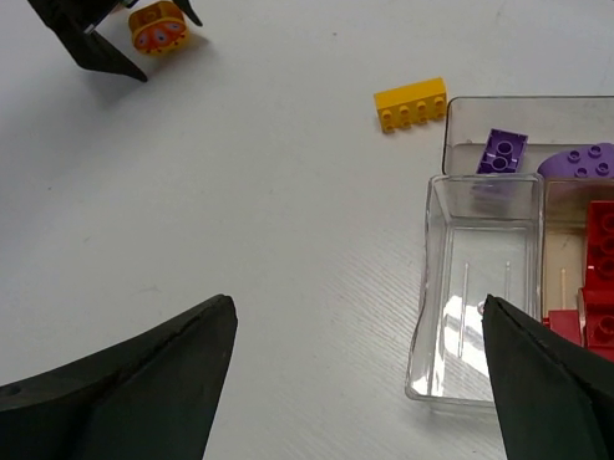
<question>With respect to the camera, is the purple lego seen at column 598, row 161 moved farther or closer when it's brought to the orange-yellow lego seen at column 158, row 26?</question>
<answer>farther</answer>
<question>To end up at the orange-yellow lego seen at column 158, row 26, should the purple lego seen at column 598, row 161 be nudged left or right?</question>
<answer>left</answer>
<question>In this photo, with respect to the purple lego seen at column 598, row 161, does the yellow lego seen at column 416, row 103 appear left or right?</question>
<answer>left</answer>
